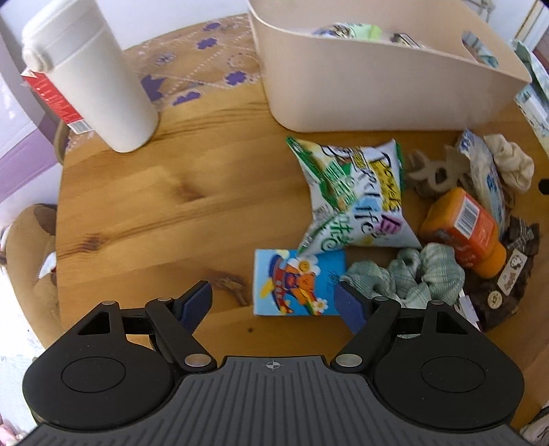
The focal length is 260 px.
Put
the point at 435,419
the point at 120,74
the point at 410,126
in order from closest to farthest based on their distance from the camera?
the point at 435,419, the point at 120,74, the point at 410,126

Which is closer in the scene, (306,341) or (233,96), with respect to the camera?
(306,341)

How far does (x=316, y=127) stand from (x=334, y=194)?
7.0 centimetres

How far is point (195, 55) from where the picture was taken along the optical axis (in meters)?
0.252

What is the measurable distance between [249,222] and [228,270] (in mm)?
39

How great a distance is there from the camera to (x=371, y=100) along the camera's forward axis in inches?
6.88

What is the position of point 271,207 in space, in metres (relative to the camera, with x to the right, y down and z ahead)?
(-0.004, -0.018, 0.191)

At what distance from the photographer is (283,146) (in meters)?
0.210

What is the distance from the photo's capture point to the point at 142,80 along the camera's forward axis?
0.236m

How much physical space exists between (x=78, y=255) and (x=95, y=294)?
0.039 meters

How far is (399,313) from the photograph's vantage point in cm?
8.8

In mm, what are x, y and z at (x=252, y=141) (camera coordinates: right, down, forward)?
(-22, -77, 210)

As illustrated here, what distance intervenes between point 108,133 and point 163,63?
146 mm

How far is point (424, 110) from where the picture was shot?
186 millimetres

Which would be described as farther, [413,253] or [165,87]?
[165,87]

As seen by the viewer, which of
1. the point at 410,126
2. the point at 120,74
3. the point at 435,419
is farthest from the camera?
the point at 410,126

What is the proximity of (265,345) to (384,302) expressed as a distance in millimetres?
95

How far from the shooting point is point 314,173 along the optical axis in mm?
179

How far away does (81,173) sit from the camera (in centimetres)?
19.0

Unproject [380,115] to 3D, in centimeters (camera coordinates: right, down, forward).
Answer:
(9.0, -10.1, 19.4)

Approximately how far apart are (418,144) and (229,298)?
8.88 inches

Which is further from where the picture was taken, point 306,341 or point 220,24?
point 220,24

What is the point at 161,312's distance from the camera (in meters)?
0.086
